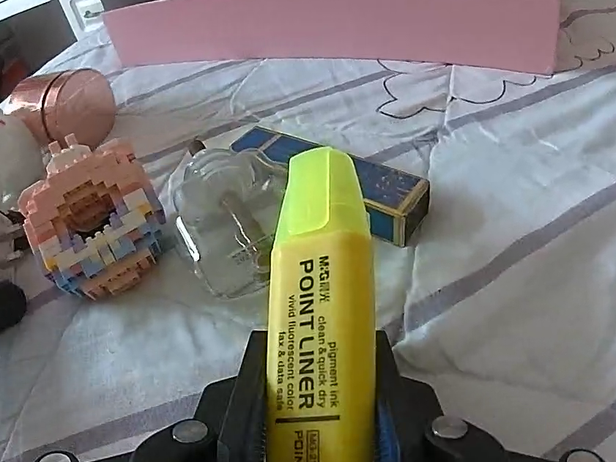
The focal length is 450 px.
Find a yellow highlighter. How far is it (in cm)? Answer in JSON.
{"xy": [321, 331], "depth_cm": 9.1}
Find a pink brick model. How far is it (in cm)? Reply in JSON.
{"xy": [94, 222], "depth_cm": 14.3}
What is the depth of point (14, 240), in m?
0.16
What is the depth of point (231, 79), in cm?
23.0
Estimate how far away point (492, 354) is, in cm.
10.7
